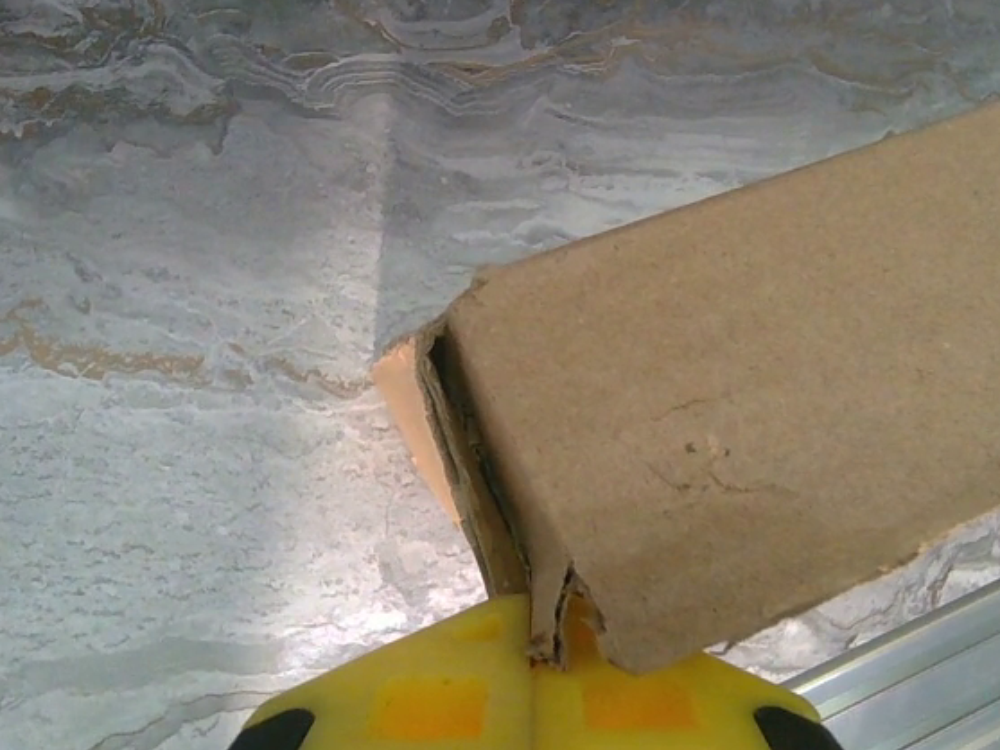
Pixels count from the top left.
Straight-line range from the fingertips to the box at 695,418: 1.4 inches.
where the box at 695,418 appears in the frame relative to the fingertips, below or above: Above.
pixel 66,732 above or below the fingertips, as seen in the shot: Below.
